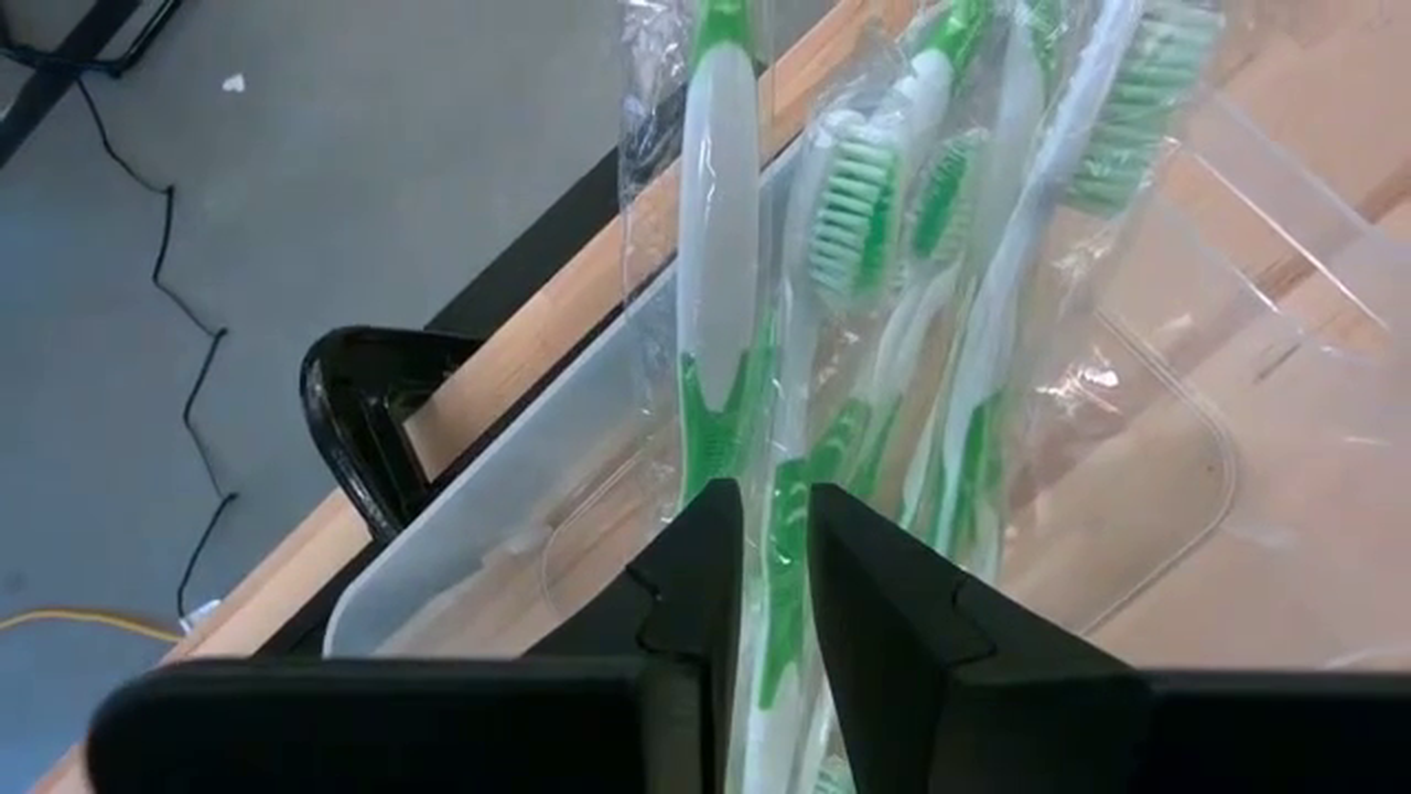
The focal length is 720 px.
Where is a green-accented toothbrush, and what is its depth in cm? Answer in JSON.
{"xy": [722, 334], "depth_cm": 12.6}
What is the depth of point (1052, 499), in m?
0.192
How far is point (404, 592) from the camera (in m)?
0.200
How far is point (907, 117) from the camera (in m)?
0.115
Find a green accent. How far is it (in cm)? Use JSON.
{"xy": [733, 34], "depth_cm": 10.5}
